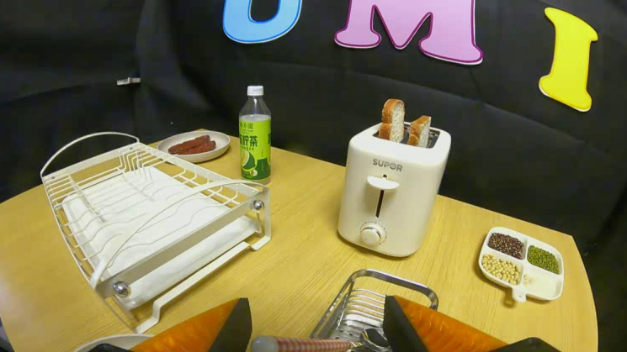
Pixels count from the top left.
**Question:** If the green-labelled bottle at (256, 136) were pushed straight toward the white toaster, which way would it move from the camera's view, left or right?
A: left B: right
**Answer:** B

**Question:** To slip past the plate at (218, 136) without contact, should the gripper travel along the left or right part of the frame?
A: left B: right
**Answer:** B

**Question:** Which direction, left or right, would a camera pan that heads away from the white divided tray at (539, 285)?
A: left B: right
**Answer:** A

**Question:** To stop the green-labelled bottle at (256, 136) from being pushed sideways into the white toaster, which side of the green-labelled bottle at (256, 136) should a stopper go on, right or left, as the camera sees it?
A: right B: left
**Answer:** A

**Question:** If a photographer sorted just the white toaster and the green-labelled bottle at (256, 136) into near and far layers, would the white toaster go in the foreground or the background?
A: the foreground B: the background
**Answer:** A

